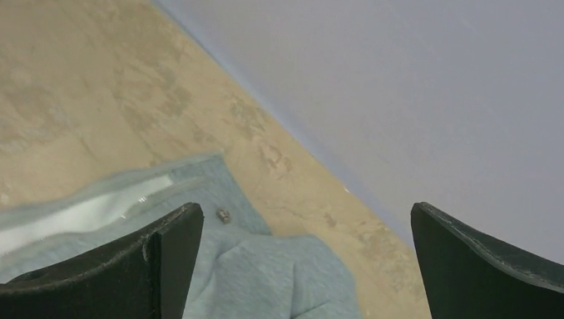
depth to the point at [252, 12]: 51.2 centimetres
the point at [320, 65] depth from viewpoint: 49.4 centimetres
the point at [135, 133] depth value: 45.7 centimetres
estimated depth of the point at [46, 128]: 41.4 centimetres
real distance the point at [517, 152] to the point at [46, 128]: 53.4 centimetres
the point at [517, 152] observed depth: 40.1 centimetres
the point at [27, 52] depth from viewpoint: 44.9 centimetres
